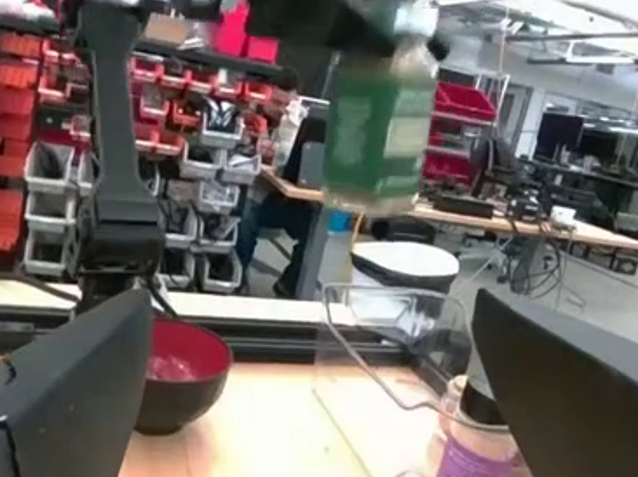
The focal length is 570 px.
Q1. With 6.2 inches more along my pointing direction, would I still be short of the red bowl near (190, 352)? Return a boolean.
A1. true

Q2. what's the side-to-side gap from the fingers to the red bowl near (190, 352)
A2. left 72 millimeters

